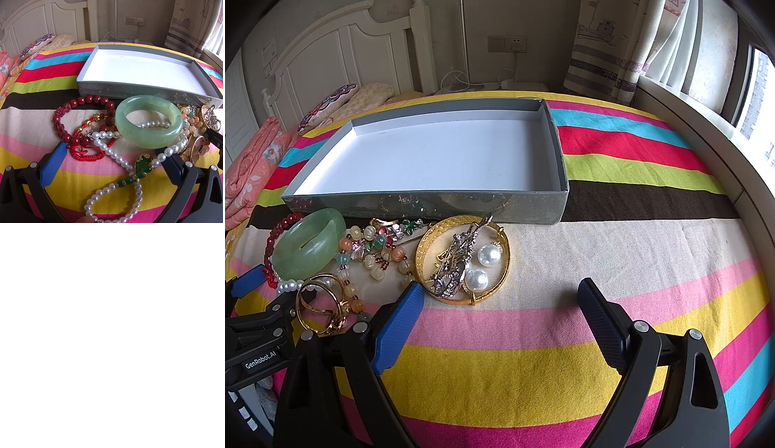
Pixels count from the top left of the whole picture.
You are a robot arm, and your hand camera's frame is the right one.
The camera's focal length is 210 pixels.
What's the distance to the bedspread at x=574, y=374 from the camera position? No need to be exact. approximately 88 mm
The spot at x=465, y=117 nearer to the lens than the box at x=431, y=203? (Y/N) N
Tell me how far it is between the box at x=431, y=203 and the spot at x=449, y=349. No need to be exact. approximately 90 mm
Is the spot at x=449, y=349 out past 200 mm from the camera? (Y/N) N
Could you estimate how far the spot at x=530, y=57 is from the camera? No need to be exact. approximately 750 mm
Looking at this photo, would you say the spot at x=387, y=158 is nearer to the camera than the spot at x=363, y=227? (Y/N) N
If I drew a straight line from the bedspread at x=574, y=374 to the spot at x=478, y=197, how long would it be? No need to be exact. approximately 116 mm
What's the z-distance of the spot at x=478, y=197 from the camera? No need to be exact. approximately 128 mm
